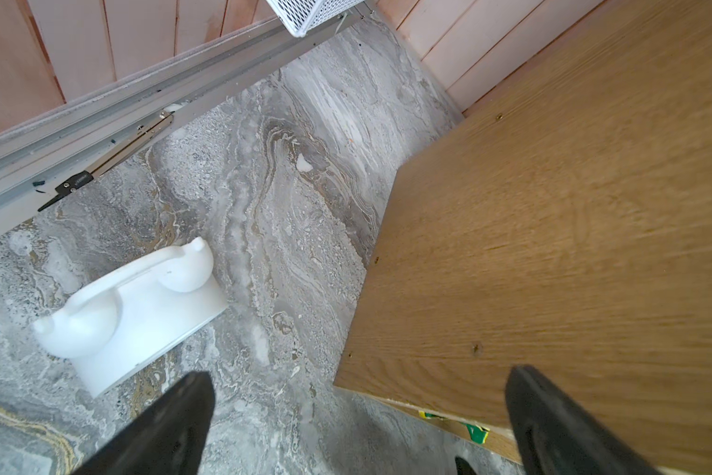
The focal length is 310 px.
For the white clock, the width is 0.052 metres.
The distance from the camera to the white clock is 0.168 metres.
